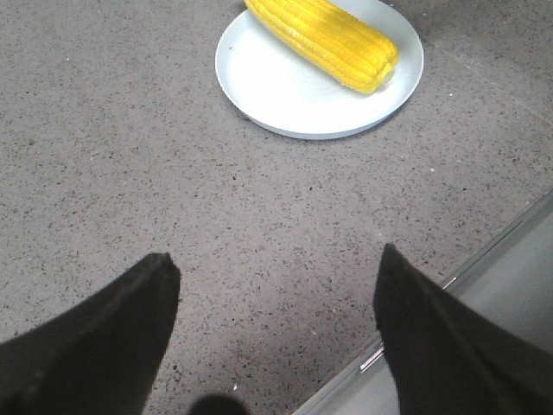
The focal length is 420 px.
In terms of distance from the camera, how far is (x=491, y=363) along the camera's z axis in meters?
0.069

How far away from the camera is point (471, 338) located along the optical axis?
0.249 feet

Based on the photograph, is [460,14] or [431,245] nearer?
[431,245]

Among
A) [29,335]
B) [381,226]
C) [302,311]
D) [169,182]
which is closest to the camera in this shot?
[29,335]

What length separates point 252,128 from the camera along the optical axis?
1.187 feet

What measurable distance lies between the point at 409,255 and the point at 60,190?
0.890 ft

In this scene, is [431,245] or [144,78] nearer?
[431,245]

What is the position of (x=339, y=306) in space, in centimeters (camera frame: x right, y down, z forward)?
(4.1, 7.8, 27.9)

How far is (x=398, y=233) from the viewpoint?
304 millimetres

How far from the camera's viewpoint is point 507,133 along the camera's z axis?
0.344 m

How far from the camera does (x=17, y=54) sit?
429mm

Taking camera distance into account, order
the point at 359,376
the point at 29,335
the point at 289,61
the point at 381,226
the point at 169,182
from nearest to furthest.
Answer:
the point at 29,335 < the point at 359,376 < the point at 381,226 < the point at 169,182 < the point at 289,61

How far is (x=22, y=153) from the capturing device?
1.185 feet

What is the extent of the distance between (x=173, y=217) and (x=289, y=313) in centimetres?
11.3

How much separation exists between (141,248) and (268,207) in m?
0.097

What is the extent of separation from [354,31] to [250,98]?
103 mm

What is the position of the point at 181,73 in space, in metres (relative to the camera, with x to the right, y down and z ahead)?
(-0.090, -0.109, 0.402)

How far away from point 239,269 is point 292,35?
208 millimetres

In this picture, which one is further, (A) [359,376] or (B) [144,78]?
(B) [144,78]

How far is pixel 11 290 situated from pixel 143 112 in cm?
17.3

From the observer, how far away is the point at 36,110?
386 millimetres

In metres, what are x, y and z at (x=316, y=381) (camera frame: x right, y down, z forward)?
(0.024, 0.116, 0.256)

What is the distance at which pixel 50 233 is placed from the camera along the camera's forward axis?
319mm
